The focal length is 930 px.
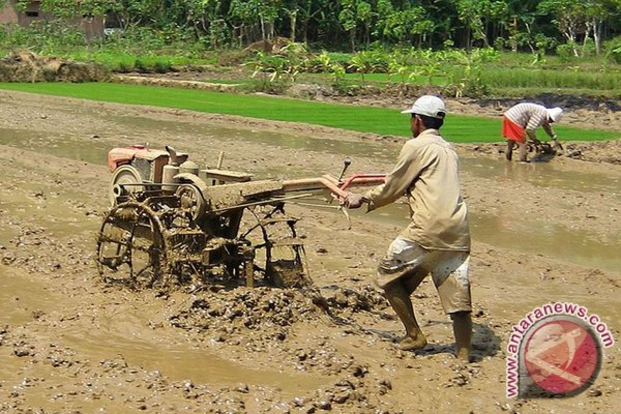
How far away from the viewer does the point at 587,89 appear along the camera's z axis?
2845cm

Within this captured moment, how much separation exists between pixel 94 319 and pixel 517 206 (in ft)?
22.8

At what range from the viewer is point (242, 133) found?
19.0 metres

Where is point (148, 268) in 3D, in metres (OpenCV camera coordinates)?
(-1.25, 0.48, 7.16)

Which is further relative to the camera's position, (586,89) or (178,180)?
(586,89)

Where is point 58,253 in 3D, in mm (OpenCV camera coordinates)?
(-2283, 419, 8383)

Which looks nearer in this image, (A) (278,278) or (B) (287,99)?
(A) (278,278)

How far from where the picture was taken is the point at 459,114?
24.2 m

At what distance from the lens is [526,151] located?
16.0 meters

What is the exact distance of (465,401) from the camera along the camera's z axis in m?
5.29

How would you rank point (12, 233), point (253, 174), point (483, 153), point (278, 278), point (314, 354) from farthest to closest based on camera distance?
point (483, 153) → point (253, 174) → point (12, 233) → point (278, 278) → point (314, 354)

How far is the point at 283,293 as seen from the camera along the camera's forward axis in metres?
6.57

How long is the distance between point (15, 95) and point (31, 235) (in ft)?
58.6

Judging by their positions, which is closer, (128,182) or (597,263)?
(128,182)

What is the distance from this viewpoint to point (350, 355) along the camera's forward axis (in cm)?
586

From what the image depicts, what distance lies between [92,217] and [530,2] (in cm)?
4343

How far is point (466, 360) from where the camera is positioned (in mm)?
5820

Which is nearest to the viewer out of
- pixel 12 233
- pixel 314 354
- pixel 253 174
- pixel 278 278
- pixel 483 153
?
pixel 314 354

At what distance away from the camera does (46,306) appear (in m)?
6.87

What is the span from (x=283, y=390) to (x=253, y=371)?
0.35 metres

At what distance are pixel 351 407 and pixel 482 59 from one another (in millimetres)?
32385

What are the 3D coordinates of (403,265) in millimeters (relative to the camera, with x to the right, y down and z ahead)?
(584, 364, 5789)

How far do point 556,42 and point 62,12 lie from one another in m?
24.0
